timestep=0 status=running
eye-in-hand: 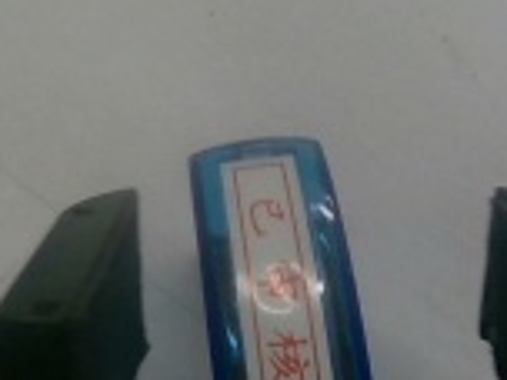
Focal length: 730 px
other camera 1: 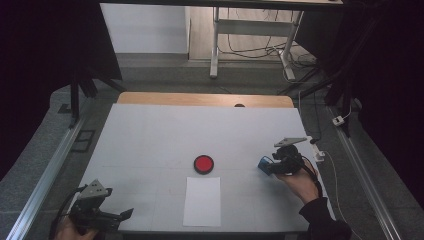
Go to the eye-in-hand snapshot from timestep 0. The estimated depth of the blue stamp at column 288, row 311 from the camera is 9 centimetres.
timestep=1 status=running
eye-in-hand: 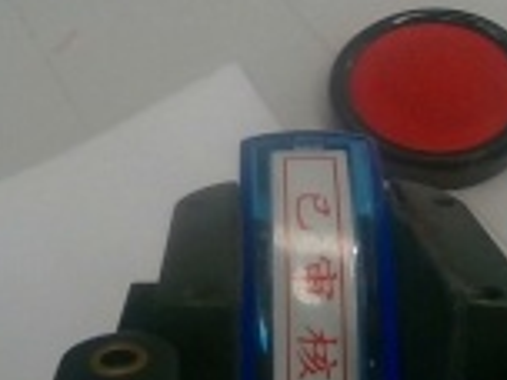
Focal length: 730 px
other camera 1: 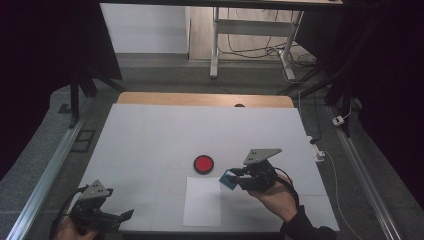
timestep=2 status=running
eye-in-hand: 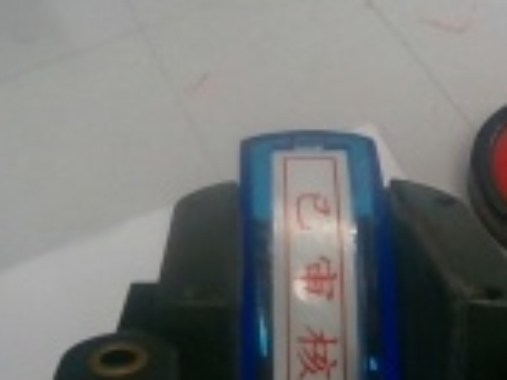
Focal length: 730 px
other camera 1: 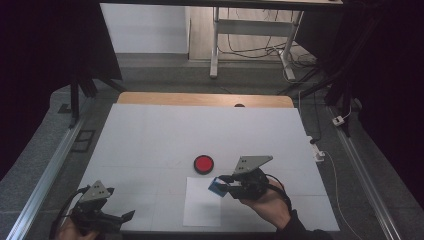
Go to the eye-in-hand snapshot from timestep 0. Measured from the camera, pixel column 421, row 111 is 16 centimetres away.
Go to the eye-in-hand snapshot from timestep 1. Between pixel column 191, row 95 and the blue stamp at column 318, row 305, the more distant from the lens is pixel column 191, row 95.
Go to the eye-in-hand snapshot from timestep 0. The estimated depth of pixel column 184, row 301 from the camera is 15 centimetres.
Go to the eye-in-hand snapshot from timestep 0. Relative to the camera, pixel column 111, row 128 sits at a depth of 16 centimetres.
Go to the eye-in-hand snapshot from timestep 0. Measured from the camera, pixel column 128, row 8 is 18 centimetres away.
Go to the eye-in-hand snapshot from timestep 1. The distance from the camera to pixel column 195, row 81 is 27 centimetres.
